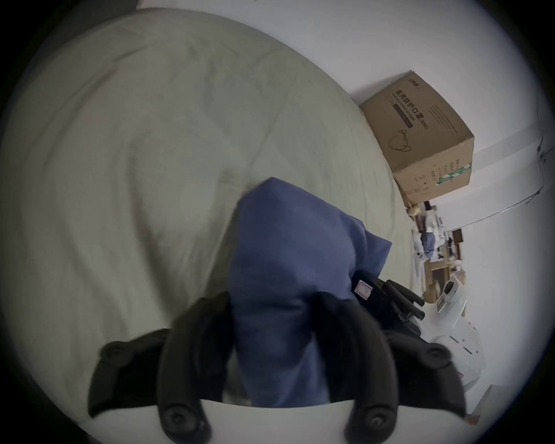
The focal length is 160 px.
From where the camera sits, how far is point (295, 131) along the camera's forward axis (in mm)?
212

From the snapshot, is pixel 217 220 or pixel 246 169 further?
pixel 246 169

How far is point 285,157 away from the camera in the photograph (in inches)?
7.14

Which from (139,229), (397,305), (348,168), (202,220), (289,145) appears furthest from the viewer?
(348,168)

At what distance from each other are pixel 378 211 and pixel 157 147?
15.75 inches

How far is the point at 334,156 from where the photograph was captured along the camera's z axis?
0.862ft

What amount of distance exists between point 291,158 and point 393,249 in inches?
13.65

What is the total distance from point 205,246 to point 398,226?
54.2cm

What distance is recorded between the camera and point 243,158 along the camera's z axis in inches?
5.70

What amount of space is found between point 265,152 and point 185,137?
8.2 centimetres

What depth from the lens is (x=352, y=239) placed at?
6.51 inches

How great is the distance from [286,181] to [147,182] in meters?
0.13

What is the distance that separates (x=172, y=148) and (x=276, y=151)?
108 mm

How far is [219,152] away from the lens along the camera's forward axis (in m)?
0.13

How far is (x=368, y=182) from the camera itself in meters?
0.34

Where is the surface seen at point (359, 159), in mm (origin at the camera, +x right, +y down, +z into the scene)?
(198, -153, 350)

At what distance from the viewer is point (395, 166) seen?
0.63 meters

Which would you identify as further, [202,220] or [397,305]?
[397,305]

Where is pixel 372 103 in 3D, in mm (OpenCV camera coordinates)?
(605, -757, 762)

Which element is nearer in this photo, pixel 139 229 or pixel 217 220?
pixel 139 229

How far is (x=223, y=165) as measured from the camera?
130 millimetres

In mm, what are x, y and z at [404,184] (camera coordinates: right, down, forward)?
(676, -204, 697)

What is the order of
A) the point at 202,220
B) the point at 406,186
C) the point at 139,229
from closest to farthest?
the point at 139,229 < the point at 202,220 < the point at 406,186
